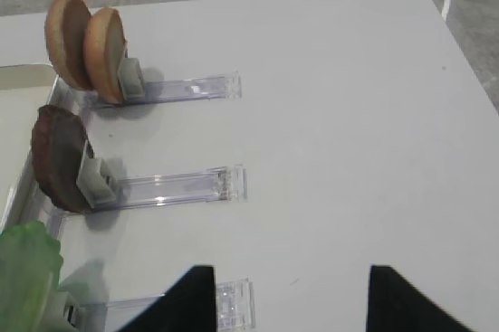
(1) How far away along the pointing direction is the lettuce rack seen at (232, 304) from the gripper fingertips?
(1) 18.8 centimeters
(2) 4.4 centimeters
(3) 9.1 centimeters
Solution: (1)
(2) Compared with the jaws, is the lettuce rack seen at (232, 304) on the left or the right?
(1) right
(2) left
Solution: (2)
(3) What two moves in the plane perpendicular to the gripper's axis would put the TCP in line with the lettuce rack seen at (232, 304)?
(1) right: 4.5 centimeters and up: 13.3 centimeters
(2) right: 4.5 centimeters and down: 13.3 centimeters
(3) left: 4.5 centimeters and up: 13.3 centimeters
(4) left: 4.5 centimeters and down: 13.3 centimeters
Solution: (4)
